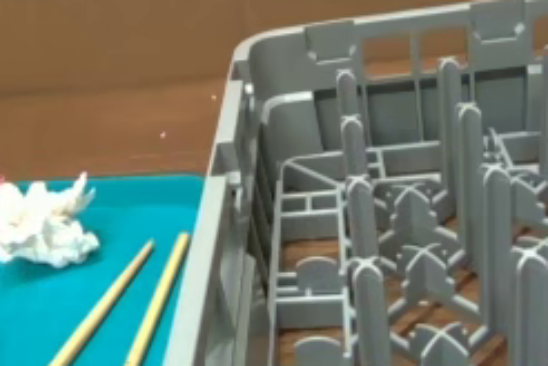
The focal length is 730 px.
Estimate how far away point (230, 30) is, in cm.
62.6
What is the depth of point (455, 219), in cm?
39.6
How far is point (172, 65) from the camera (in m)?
0.655
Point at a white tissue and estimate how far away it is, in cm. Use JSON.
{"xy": [34, 226], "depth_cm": 41.3}
